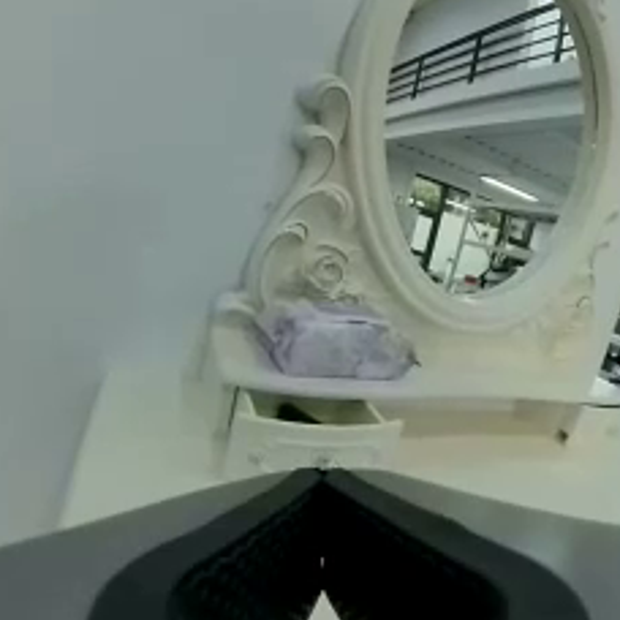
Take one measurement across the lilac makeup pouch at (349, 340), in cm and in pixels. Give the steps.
Real span ≈ 15.6 cm
Opposite edges: (264, 336), (405, 344)
Span in the image = sqrt((405 - 264)^2 + (344 - 336)^2) = 141 px
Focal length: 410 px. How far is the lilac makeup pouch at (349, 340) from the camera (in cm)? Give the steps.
Distance = focal length * real span / span in the image = 410 * 15.6 / 141 = 45.4 cm
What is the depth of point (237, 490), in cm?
9.5
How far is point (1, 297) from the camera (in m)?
0.43
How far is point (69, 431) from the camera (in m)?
0.49
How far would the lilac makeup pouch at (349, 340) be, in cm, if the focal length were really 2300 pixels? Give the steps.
Distance = focal length * real span / span in the image = 2300 * 15.6 / 141 = 254.5 cm
